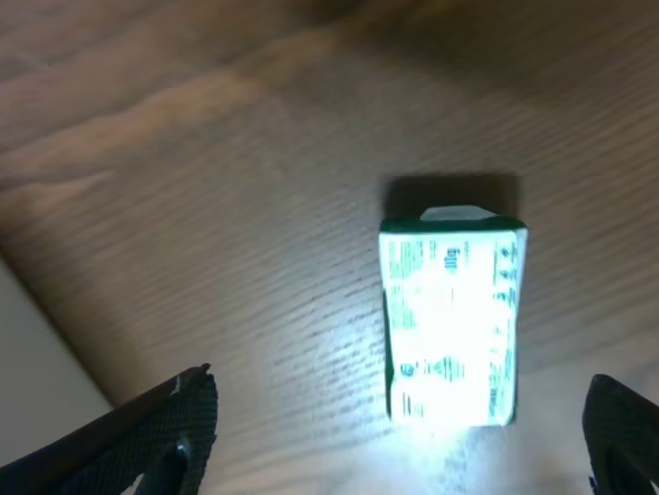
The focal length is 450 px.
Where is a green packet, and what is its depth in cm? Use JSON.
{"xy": [452, 252], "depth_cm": 16.6}
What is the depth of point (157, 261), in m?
0.202
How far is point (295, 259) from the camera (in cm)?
20.0
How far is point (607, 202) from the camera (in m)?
0.190
